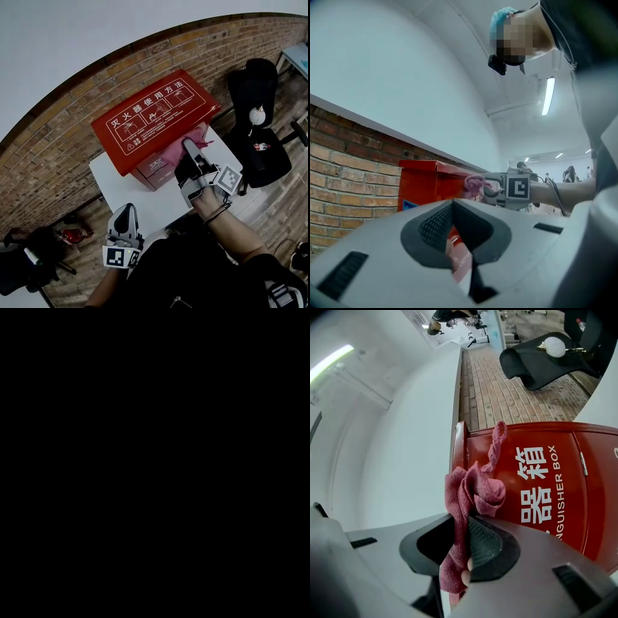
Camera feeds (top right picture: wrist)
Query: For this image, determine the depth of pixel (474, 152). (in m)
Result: 1.093 meters.
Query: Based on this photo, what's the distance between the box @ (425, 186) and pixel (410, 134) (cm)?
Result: 32.1 centimeters.
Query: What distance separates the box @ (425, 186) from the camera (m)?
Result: 0.193 meters.
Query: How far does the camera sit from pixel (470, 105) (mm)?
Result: 1202 millimeters.
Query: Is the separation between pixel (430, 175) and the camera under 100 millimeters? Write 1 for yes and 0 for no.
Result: 0
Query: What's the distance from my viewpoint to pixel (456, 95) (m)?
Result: 0.887 meters.
